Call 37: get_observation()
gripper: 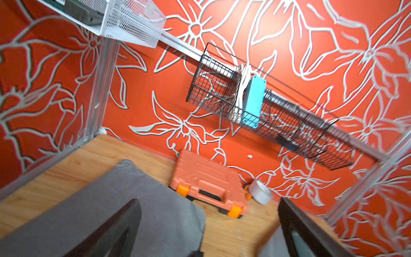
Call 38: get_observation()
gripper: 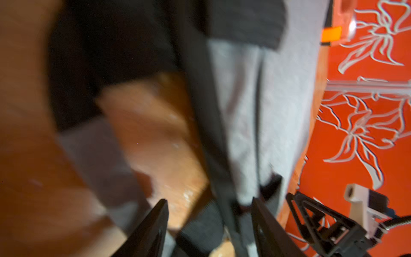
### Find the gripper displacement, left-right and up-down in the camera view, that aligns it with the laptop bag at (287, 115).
Right: 0.081 metres / up: 0.031 metres.

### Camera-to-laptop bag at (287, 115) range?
0.145 metres.

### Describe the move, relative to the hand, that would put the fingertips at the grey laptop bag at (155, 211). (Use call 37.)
Left: 0.125 metres / down: 0.249 metres / forward: 0.163 metres.

